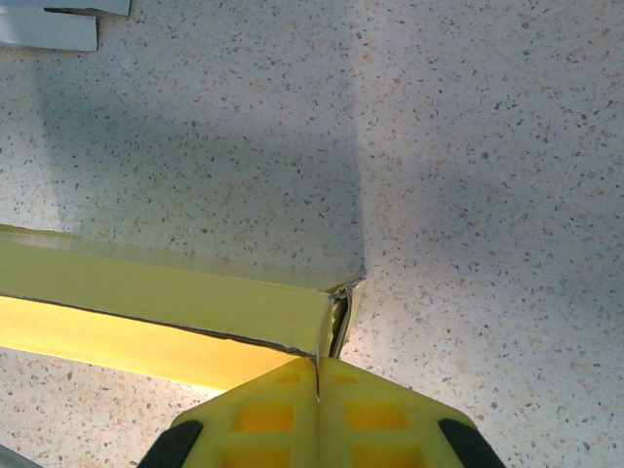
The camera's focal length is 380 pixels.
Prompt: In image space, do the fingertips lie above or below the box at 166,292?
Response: below

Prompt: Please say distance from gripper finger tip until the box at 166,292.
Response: 1.9 in

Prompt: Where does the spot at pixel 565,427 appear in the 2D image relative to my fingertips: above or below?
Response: below

